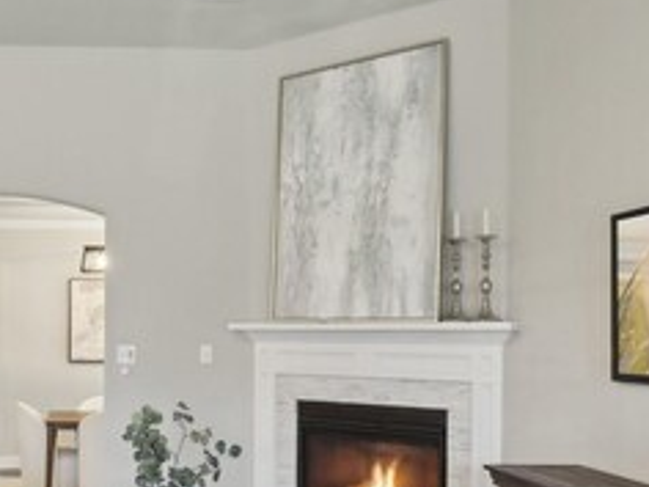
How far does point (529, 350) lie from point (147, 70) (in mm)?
2840

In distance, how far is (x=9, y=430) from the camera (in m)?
8.23

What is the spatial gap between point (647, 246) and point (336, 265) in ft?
5.91

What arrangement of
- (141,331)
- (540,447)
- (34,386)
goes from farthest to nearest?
(34,386)
(141,331)
(540,447)

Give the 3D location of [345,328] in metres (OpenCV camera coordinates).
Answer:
(0.09, 0.50, 4.89)

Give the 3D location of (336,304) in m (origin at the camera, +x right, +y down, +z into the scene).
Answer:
(0.04, 0.37, 4.98)

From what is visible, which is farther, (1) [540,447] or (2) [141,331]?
(2) [141,331]

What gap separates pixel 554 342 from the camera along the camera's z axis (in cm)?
429

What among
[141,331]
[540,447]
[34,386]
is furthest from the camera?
[34,386]

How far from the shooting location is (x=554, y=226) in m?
4.37

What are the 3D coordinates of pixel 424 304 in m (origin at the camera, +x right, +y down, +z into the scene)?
(0.50, 0.35, 4.76)

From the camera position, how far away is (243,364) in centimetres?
532

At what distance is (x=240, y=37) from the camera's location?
17.3 feet

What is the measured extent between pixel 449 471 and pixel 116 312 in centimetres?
218

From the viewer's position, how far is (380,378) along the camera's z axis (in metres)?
4.89

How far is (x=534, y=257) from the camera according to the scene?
4.51 m

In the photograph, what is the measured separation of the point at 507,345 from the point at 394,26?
1913mm

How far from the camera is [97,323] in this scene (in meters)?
8.53

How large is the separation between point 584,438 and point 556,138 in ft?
4.64

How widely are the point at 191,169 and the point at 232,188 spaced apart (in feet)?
0.96

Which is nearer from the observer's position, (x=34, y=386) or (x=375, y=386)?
(x=375, y=386)

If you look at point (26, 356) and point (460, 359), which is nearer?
point (460, 359)

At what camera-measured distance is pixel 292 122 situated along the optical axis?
5.27 metres
